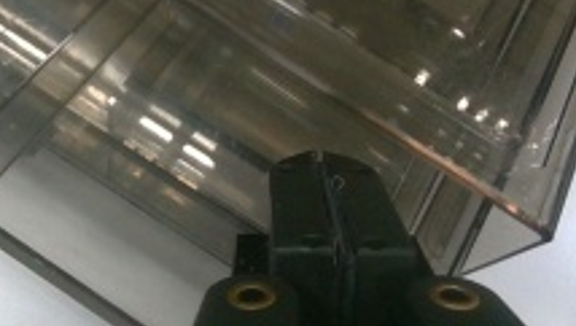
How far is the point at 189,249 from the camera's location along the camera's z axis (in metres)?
0.173

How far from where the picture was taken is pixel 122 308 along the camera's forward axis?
0.164 metres

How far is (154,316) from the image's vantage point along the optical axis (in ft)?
0.539

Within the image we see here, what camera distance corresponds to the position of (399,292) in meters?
0.077

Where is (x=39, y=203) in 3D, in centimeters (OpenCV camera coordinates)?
(-7.4, 1.2, 16.9)

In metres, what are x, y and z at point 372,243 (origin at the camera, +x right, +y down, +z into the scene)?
(0.012, 0.011, 0.081)

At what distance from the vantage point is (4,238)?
0.538 ft

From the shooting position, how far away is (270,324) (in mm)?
66

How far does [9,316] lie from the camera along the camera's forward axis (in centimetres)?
15.7

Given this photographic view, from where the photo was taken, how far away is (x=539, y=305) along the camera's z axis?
0.200m

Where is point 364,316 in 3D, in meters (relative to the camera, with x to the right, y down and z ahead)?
(0.010, 0.021, 0.079)

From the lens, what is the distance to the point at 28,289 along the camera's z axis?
0.161m
